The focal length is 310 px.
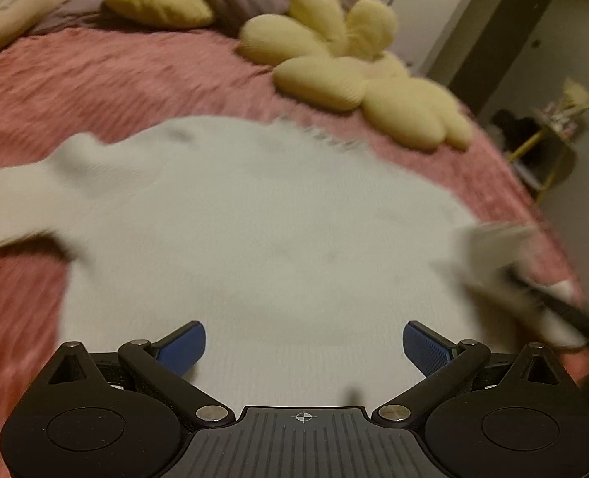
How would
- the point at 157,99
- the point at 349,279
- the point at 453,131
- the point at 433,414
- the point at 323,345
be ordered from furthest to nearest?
the point at 453,131 > the point at 157,99 > the point at 349,279 > the point at 323,345 > the point at 433,414

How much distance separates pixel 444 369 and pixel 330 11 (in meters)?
0.712

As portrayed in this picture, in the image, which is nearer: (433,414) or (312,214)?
(433,414)

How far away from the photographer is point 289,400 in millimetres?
155

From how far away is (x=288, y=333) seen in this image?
189mm

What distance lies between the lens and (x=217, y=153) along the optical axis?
0.935 ft

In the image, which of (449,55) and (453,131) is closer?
(453,131)

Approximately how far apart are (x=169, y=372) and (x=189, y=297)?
4.29 inches

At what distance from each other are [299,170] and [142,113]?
0.667ft

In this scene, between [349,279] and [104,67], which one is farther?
[104,67]

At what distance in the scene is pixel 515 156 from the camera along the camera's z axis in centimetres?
165.8

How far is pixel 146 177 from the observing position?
0.781 feet

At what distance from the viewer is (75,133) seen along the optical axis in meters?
0.262

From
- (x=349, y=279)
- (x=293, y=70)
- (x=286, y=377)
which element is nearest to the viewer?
(x=286, y=377)

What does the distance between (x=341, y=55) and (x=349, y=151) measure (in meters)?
0.382

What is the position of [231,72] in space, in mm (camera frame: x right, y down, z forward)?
(-105, -276, 455)

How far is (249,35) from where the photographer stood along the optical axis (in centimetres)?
50.3

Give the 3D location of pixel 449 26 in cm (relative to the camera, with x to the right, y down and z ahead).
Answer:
(105.1, -147.9, 156.0)

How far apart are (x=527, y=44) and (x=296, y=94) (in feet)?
10.492

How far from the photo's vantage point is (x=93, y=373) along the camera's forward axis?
0.067m

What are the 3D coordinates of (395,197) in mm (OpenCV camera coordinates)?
(118, -49, 345)

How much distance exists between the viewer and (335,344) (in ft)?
0.639

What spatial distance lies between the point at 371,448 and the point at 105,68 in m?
0.540
